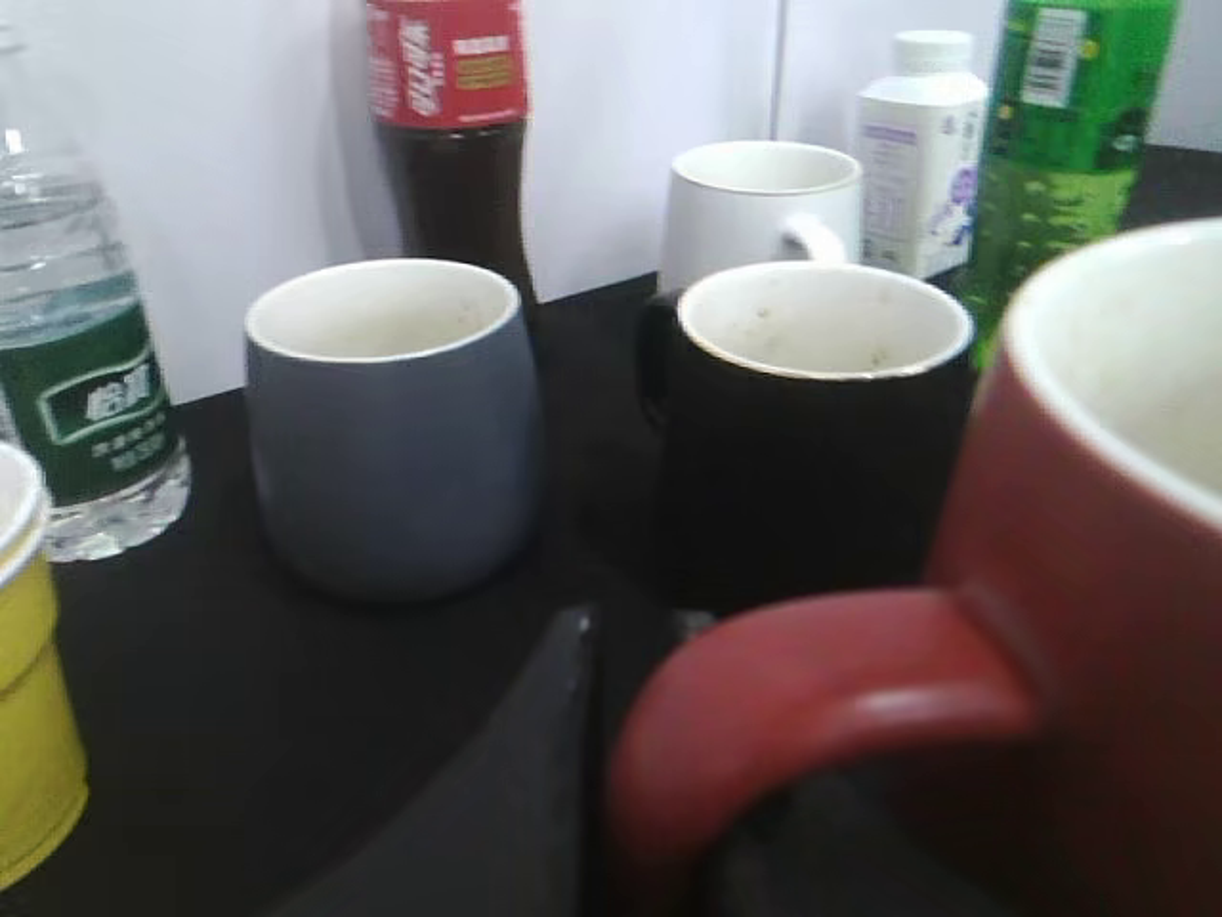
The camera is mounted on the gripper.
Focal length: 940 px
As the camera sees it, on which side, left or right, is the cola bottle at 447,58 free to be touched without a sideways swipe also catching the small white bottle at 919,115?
Left.
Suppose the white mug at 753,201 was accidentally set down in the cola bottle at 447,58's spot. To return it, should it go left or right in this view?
Right.
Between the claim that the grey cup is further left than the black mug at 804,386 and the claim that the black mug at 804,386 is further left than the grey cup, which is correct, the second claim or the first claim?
The first claim.
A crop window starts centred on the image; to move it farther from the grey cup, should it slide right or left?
Right.
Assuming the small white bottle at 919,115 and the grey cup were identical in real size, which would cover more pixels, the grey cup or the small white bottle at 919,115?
The grey cup.
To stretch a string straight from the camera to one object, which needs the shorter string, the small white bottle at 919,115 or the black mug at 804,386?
The black mug.
